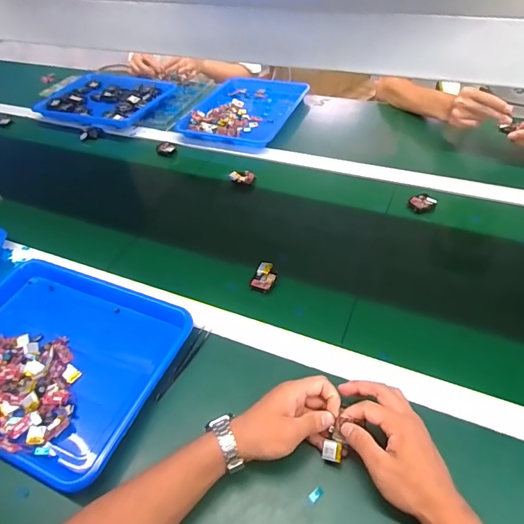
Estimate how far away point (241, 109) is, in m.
1.031
